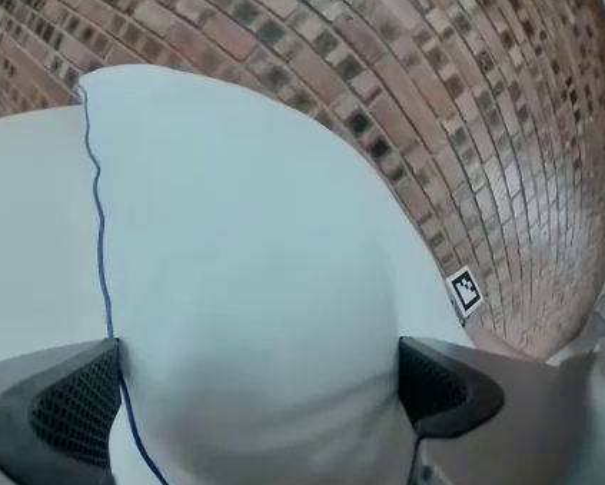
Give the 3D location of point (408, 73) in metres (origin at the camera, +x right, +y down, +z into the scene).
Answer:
(0.240, -0.355, 0.381)

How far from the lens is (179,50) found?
0.313 meters

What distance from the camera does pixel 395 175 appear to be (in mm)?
506

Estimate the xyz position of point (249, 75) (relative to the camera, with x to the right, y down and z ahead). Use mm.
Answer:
(-96, -344, 366)

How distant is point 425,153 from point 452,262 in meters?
0.389

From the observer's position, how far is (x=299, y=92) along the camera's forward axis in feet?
1.296

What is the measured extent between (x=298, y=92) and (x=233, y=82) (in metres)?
0.136

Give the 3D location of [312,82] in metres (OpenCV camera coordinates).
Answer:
(0.031, -0.326, 0.385)

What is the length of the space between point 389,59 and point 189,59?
0.417m

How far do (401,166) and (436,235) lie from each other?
250 mm

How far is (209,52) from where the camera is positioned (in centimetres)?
32.7

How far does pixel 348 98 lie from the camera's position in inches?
16.03

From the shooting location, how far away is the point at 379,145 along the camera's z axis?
18.32 inches

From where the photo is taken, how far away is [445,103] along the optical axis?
0.415 meters

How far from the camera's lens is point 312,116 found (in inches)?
16.72

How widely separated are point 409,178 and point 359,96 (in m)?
0.228

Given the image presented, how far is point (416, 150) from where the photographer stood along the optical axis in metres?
0.475
